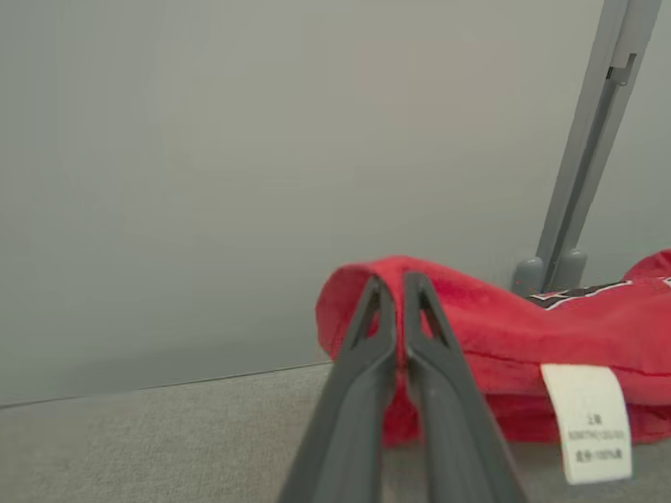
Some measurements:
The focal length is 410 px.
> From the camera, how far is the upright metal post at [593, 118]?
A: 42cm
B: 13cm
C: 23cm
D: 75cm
A
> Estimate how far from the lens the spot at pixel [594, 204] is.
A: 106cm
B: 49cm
B
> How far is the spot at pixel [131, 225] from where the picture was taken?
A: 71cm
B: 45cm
B
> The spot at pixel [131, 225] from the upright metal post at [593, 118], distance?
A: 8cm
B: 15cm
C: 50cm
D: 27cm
C
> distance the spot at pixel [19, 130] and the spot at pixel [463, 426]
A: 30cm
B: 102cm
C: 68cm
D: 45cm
D
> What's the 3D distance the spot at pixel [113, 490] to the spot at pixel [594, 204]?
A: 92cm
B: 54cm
B
